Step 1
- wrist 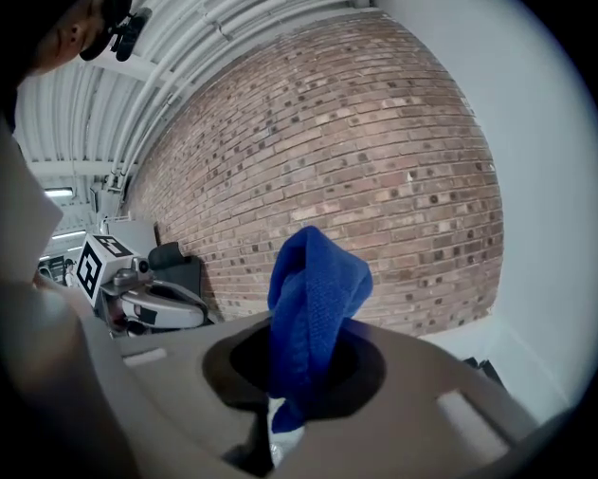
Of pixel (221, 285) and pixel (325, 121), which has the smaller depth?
Pixel (325, 121)
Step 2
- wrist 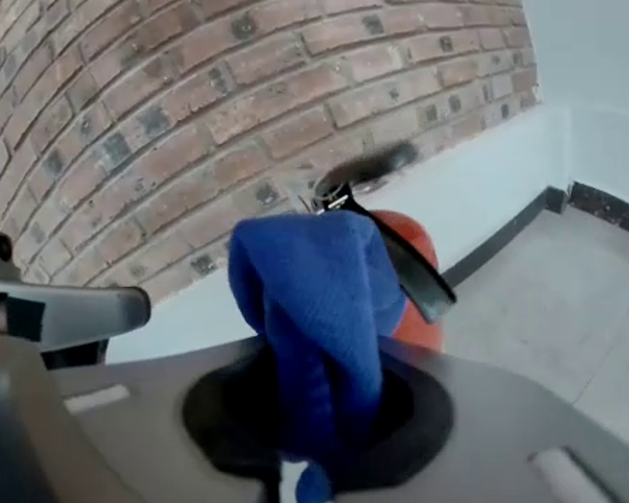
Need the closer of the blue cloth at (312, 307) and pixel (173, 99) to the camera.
The blue cloth at (312, 307)
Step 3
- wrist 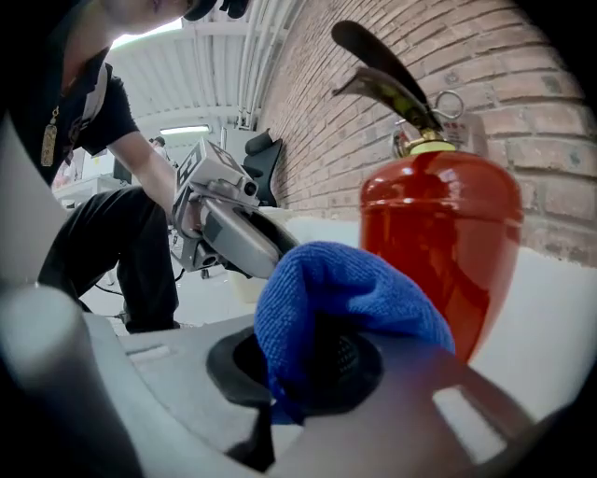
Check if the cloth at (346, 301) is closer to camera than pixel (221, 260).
Yes
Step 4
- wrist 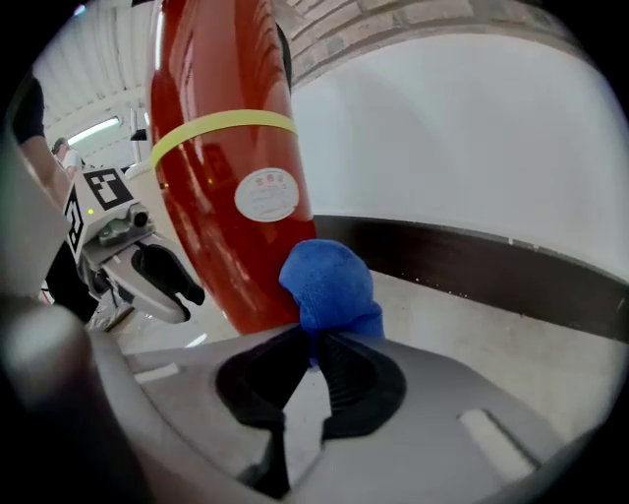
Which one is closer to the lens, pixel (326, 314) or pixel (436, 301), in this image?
Pixel (326, 314)
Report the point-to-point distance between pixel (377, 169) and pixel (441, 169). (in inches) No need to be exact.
3 inches
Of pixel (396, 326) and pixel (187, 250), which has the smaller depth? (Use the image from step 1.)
Pixel (396, 326)
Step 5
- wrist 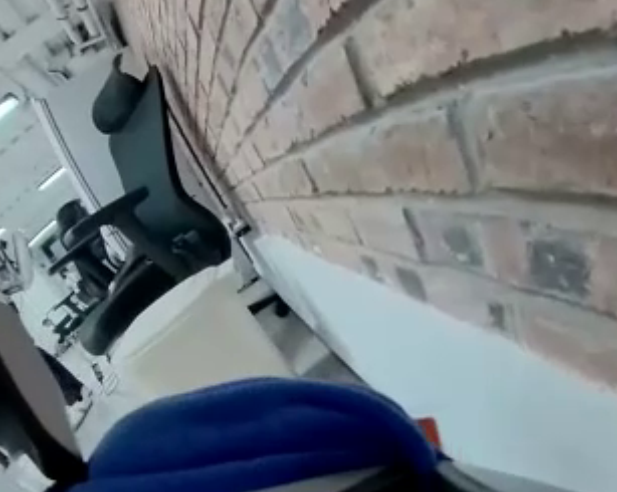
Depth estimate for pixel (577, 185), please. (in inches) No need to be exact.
4 inches
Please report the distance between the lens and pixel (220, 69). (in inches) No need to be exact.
19 inches
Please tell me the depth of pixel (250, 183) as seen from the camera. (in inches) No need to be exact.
30 inches
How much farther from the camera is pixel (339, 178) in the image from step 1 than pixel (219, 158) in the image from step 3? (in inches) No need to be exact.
17 inches
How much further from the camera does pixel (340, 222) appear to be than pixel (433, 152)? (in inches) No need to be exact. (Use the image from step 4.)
5 inches
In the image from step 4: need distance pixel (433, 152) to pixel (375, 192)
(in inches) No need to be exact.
4 inches
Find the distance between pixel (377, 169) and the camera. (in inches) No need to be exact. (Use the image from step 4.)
7 inches
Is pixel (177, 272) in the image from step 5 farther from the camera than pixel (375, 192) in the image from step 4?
Yes
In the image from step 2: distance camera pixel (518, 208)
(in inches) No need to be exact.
18 inches
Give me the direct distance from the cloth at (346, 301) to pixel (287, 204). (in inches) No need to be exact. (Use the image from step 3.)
43 inches
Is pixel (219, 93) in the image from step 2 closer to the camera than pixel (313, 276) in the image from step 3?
No
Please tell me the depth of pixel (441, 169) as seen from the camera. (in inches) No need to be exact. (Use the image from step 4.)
5 inches
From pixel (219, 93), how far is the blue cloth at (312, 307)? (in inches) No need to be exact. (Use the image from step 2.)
13 inches
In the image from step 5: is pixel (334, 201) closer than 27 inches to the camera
Yes
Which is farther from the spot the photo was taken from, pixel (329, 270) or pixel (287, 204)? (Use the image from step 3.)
Pixel (287, 204)
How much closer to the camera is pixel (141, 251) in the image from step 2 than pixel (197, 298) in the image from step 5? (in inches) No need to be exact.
10 inches
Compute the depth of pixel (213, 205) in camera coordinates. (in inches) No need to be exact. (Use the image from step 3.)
4 inches
